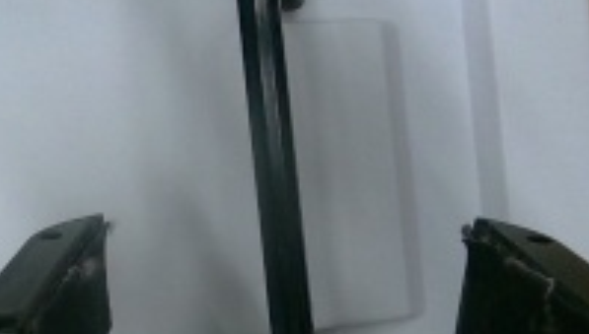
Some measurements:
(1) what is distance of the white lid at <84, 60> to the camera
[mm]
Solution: I'd say 153 mm.
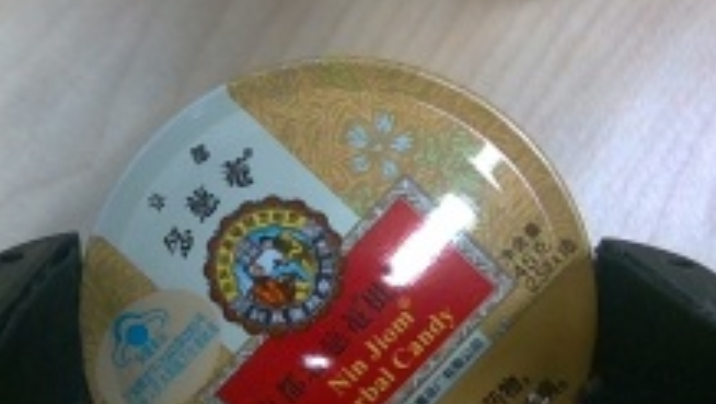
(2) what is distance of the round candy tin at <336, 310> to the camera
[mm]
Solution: I'd say 86 mm.
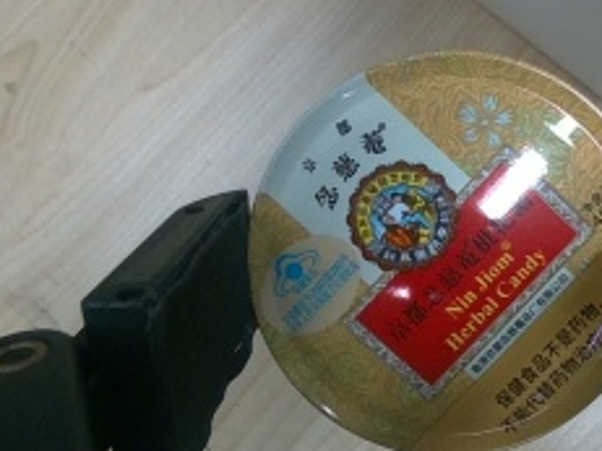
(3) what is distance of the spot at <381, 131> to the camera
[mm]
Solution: I'd say 86 mm.
